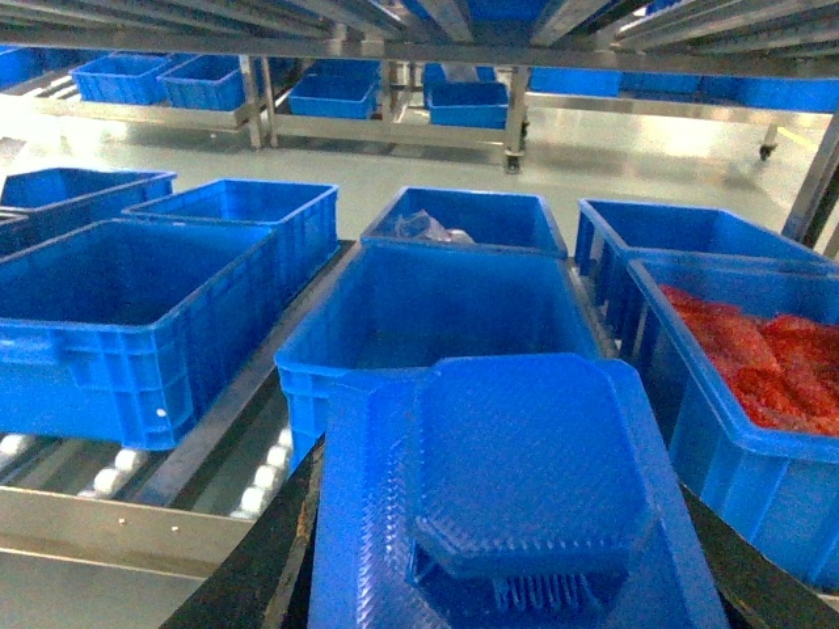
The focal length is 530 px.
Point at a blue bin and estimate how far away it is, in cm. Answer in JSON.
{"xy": [469, 507], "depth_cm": 6.0}
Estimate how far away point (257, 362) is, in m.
0.768
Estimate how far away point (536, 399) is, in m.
0.069
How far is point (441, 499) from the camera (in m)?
0.061
